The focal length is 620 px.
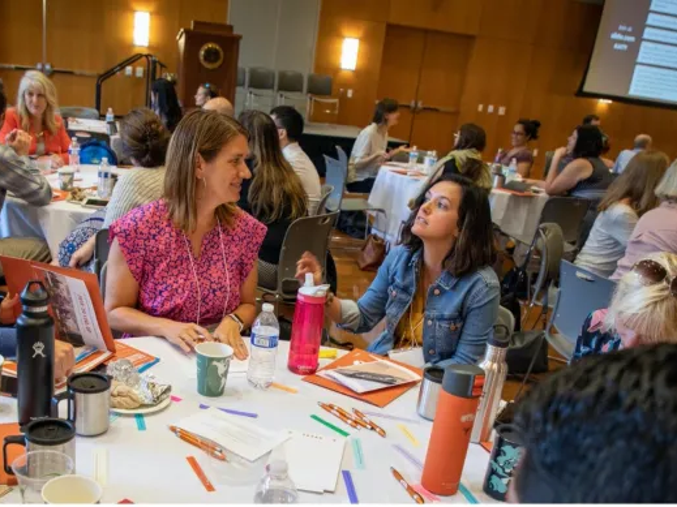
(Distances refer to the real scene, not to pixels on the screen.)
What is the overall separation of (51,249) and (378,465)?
9.26 feet

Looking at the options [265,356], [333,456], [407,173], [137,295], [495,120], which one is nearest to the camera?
[333,456]

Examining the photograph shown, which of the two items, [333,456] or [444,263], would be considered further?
[444,263]

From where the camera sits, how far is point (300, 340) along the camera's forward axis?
1.77 m

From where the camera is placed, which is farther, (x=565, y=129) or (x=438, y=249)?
(x=565, y=129)

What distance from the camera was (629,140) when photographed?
12817 millimetres

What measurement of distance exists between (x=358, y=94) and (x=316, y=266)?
984cm

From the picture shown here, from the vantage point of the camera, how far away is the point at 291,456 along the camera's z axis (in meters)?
1.35

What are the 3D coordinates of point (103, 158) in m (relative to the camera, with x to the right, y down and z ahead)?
(-1.72, -0.70, 4.53)

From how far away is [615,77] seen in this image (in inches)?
459

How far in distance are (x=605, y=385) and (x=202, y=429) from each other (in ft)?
3.30

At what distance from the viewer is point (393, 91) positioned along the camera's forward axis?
11773 millimetres

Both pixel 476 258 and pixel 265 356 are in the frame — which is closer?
pixel 265 356

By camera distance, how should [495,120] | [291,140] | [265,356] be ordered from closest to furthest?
[265,356], [291,140], [495,120]

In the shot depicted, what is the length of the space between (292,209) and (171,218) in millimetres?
1460

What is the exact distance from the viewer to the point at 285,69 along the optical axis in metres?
10.7

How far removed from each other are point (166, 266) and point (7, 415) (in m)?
0.83

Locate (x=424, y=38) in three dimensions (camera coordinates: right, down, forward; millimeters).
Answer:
(1598, -4003, 11620)

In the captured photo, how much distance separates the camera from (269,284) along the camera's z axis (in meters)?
3.69

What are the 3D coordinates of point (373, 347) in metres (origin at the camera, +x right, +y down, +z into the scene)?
(0.14, 0.37, 2.48)

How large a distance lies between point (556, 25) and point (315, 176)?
29.7 feet

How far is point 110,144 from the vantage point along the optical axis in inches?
210

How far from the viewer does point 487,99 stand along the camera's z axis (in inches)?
469
